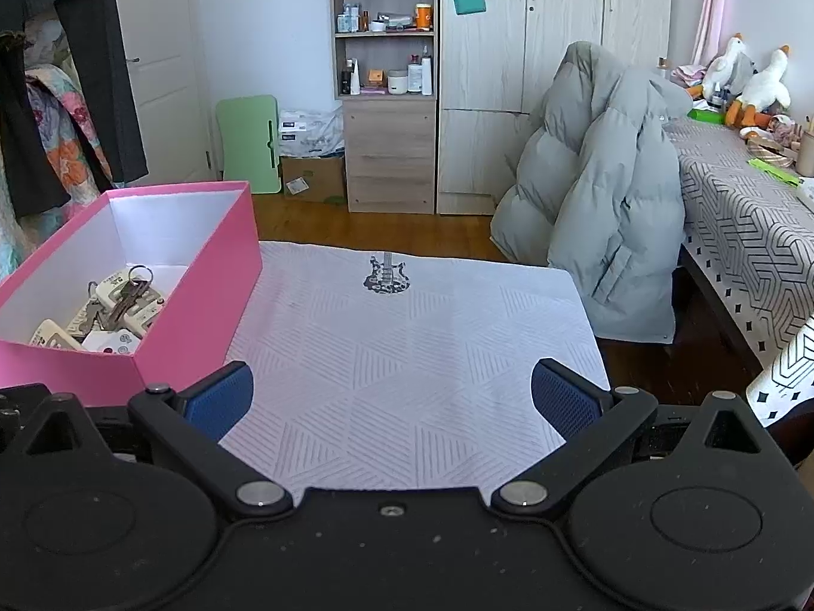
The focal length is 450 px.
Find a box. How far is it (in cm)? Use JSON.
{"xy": [315, 180], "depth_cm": 240.8}
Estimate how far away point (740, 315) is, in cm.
62.0
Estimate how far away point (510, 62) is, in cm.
185.2
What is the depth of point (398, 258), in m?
0.552
